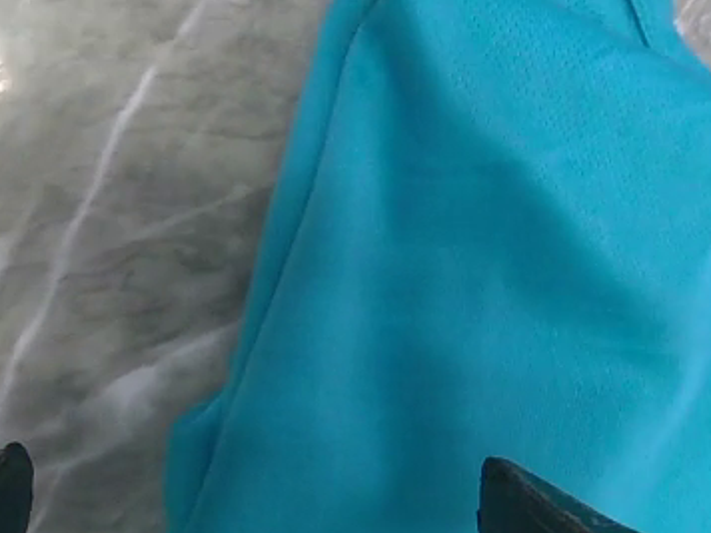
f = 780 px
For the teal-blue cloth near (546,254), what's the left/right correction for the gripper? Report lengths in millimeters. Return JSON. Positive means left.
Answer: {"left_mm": -63}
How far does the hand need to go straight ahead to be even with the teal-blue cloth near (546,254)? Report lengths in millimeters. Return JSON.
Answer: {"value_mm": 50}
